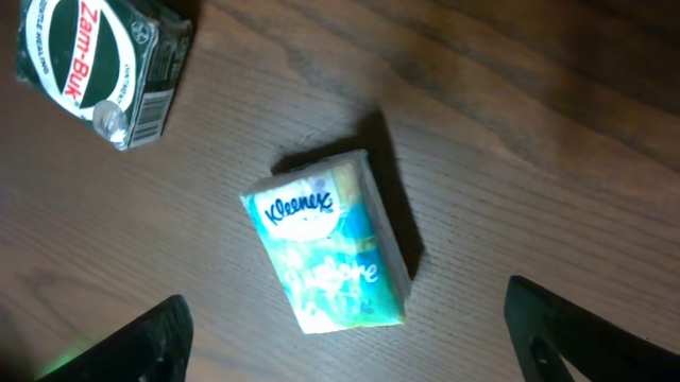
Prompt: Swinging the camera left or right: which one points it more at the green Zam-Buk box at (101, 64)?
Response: left

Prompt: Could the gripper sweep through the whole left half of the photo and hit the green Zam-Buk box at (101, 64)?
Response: yes

